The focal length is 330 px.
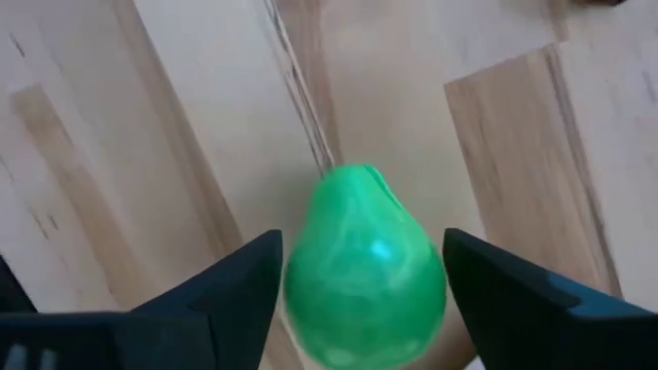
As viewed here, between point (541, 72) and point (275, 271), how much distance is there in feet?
0.36

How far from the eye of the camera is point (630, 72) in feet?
0.37

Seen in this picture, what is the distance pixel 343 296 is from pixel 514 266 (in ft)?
0.14

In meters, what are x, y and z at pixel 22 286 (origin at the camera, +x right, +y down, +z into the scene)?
(-0.131, 0.042, 0.140)

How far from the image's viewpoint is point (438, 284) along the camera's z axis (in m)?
0.09

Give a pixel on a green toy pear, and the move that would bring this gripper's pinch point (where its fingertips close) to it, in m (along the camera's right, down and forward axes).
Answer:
(366, 272), offset (-0.002, 0.004, -0.023)

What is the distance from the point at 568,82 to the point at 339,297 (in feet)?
0.35

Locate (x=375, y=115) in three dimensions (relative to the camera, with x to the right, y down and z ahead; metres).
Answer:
(0.015, -0.025, 0.118)

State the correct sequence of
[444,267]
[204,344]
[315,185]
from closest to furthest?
1. [204,344]
2. [444,267]
3. [315,185]

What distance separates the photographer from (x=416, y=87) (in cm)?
11.6

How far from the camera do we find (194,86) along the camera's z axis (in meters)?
0.12

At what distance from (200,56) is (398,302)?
0.10m

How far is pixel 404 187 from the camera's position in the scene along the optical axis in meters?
0.12

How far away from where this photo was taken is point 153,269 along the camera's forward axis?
0.14 meters

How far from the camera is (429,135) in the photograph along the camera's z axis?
0.392 feet

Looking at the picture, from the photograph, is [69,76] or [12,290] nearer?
[69,76]

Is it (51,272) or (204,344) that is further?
(51,272)

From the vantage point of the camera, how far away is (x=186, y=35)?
0.11m
